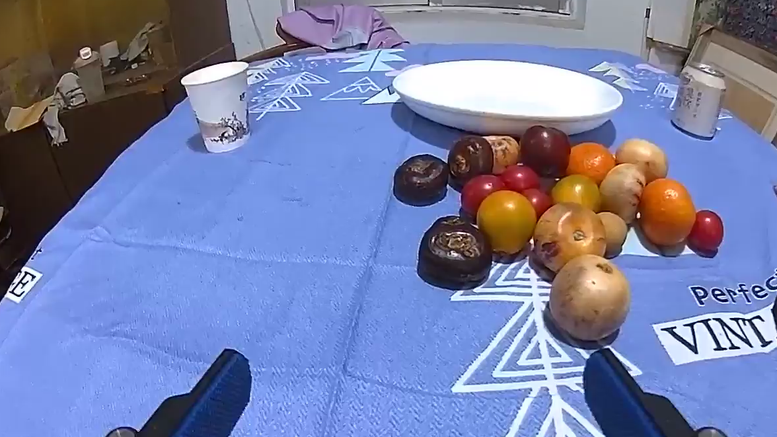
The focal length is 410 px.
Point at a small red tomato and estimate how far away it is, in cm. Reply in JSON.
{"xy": [479, 188], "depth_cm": 27.4}
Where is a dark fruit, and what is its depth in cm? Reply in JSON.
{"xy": [420, 179], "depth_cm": 29.4}
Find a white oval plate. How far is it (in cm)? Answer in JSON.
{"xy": [479, 96], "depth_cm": 47.4}
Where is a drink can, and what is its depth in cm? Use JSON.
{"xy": [699, 102], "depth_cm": 39.4}
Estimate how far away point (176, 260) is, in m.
0.252
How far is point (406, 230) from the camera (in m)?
0.278
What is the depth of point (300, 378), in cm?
18.3
